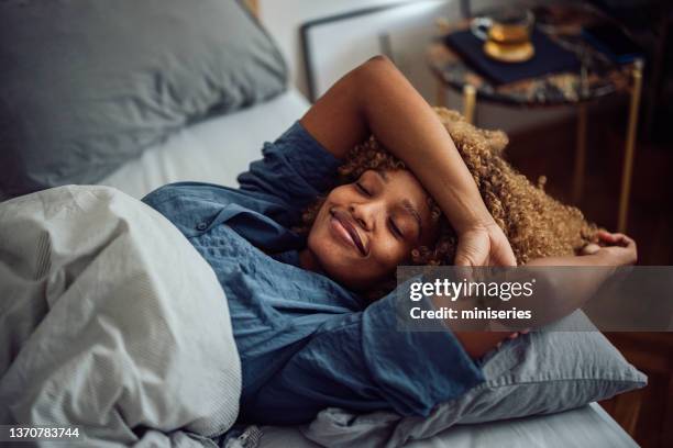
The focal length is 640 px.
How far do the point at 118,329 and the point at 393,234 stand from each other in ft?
1.24

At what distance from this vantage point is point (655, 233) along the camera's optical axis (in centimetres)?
171

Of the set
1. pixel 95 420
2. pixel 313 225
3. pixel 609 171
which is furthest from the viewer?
pixel 609 171

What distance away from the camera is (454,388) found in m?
0.72

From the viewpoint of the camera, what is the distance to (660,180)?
178 cm

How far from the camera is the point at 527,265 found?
2.77 ft

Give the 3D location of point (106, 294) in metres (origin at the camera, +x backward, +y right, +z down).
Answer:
(-0.68, -0.25, 0.08)

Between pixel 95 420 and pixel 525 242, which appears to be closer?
pixel 95 420

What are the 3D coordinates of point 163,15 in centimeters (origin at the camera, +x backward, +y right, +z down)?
(-122, -33, -40)

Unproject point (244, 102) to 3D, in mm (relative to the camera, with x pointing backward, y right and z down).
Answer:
(-1359, -196, -260)

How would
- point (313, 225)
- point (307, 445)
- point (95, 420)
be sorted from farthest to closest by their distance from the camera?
point (313, 225) > point (307, 445) > point (95, 420)

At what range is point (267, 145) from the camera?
1.01m

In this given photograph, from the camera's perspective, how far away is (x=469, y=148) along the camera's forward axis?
947 millimetres

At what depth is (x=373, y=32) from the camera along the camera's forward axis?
1800mm

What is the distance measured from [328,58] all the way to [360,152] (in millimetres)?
855

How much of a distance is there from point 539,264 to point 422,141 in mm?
239

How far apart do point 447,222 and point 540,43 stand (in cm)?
84

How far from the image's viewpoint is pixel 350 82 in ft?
3.31

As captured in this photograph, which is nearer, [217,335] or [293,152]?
[217,335]

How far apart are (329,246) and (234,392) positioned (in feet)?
0.79

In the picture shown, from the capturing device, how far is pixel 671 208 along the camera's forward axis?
178cm

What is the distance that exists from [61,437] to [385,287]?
0.46 meters

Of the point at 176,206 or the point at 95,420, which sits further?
the point at 176,206
